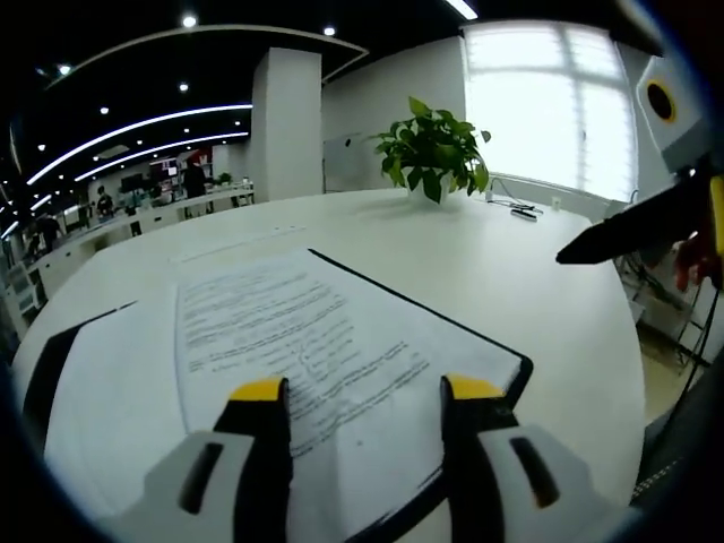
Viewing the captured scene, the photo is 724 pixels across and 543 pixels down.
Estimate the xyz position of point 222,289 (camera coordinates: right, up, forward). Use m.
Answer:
(-0.145, -0.018, 0.211)

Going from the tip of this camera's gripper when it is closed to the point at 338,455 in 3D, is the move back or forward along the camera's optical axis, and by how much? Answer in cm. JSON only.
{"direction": "back", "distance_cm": 3.7}

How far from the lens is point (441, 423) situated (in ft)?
0.284

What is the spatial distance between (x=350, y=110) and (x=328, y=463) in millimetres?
3741

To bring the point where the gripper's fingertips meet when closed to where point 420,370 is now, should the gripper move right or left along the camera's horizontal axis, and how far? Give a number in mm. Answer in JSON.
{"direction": "right", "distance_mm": 28}

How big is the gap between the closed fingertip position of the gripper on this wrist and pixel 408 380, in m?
0.020

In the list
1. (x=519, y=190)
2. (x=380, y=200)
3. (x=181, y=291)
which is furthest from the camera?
(x=519, y=190)

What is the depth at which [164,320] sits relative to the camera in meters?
0.158

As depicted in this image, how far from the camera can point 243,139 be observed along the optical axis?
18.093 ft

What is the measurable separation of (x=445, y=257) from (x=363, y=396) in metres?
0.250

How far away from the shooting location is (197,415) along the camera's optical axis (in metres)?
0.085

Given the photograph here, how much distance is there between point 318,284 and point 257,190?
2.916 meters

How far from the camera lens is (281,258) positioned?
289 mm

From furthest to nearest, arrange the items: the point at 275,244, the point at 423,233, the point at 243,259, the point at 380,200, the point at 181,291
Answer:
1. the point at 380,200
2. the point at 423,233
3. the point at 275,244
4. the point at 243,259
5. the point at 181,291

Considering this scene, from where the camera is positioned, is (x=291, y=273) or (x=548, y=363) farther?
(x=291, y=273)

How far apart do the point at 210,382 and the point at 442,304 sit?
0.633 feet

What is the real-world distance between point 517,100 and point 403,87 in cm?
139.7

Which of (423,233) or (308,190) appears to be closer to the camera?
(423,233)

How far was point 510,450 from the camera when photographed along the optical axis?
44 mm

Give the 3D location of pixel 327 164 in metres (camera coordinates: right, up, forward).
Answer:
(-0.570, 1.626, 3.350)

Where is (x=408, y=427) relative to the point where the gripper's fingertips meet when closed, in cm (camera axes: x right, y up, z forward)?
(1.7, -1.2, -2.5)

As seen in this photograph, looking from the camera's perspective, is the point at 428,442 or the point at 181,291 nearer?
the point at 428,442

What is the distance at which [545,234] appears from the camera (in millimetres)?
474

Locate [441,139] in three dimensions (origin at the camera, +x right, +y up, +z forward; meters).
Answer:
(0.230, 0.394, 0.609)

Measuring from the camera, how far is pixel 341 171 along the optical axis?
321.3 cm

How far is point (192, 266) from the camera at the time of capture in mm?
299

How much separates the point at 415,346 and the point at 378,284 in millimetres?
107
